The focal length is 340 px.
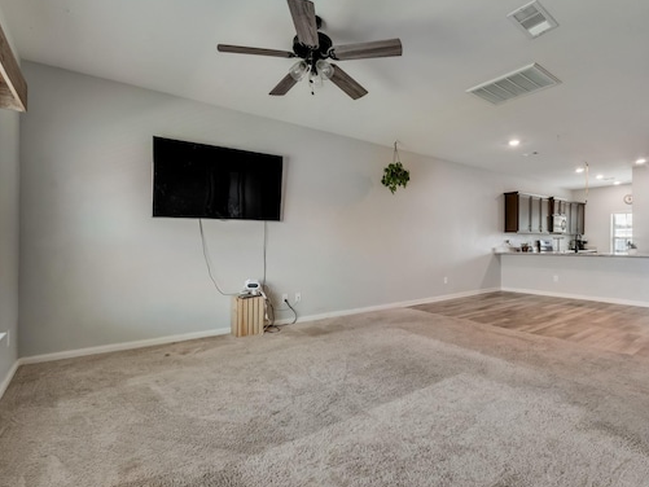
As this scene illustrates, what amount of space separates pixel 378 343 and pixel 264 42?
3070 millimetres

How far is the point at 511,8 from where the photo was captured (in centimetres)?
221

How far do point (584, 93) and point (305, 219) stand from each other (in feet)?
11.6

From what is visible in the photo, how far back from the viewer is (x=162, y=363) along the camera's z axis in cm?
325

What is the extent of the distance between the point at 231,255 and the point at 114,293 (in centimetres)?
122

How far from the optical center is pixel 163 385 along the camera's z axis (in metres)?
2.77

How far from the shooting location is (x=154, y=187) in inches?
146

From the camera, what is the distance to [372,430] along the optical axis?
203 centimetres

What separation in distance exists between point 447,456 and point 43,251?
3.73 meters

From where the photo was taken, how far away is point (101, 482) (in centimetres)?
169

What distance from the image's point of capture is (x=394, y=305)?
569cm

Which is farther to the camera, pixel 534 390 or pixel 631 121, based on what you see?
pixel 631 121

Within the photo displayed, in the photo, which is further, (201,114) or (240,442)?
(201,114)

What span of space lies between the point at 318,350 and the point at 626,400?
2.53 metres

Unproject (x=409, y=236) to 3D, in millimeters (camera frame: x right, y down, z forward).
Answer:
(1540, -130, 5911)

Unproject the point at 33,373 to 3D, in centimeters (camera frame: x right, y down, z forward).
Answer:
(-240, 108, 304)

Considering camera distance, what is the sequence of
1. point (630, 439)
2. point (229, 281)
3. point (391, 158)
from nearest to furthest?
point (630, 439)
point (229, 281)
point (391, 158)

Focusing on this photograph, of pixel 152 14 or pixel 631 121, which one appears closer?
pixel 152 14

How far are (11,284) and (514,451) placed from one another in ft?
12.8

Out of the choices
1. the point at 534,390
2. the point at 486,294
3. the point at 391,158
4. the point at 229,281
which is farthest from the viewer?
the point at 486,294

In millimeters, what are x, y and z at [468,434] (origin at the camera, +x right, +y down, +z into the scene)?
(849, 1115, 1934)

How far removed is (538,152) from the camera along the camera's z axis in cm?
562

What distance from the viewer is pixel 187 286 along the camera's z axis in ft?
13.0
